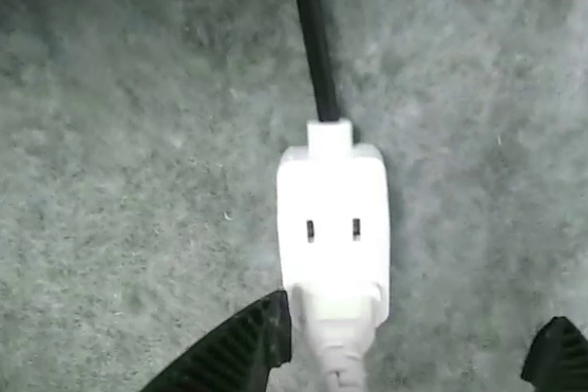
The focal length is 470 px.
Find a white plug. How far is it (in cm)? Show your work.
Pixel: (332, 181)
Opposite edges: (282, 267), (388, 264)
Span in the image = √((388 − 282)² + (267 − 264)²) = 106 px
True span ≈ 2.9 cm
Distance = focal length × true span / span in the image = 470 × 2.9 / 106 = 12.9 cm
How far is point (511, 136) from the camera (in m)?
0.135
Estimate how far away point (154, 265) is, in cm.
14.9
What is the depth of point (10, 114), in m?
0.128
